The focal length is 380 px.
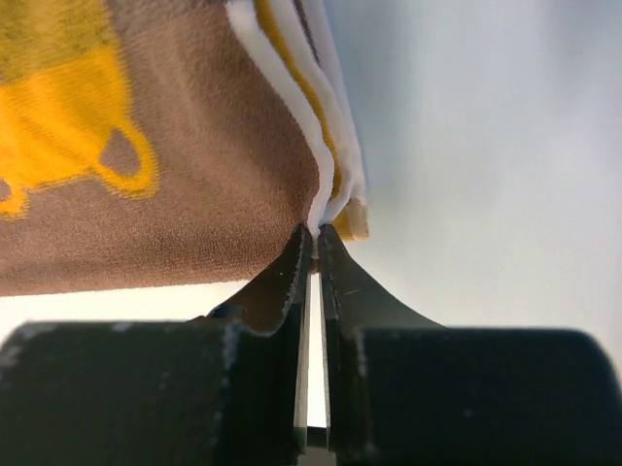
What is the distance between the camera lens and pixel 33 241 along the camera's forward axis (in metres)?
0.179

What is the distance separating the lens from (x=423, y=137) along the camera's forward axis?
0.133 metres

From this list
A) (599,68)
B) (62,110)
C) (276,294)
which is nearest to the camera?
(276,294)

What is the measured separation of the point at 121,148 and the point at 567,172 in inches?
6.49

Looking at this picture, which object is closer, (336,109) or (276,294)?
(276,294)

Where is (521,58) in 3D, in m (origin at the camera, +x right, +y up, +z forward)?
(0.063, 0.054, 0.115)

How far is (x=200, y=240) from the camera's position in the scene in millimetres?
162

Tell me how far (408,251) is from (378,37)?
0.080 metres

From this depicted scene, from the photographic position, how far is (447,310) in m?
0.163

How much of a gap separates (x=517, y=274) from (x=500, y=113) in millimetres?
63

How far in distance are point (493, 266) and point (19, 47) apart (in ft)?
0.636

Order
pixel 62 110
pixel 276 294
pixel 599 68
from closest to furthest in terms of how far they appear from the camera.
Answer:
pixel 276 294
pixel 599 68
pixel 62 110

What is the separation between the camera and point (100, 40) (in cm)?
13.1

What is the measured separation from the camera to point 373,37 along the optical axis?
0.123m

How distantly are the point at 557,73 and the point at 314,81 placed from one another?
2.96 inches

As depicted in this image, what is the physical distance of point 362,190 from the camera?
145 millimetres

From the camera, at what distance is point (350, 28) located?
0.123 m

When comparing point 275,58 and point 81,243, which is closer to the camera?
point 275,58

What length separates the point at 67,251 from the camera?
17.9cm

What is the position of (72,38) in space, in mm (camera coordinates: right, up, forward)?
(-85, 69, 132)

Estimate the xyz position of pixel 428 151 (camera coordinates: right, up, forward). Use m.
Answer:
(0.040, 0.030, 0.135)

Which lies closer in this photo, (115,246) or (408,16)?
(408,16)
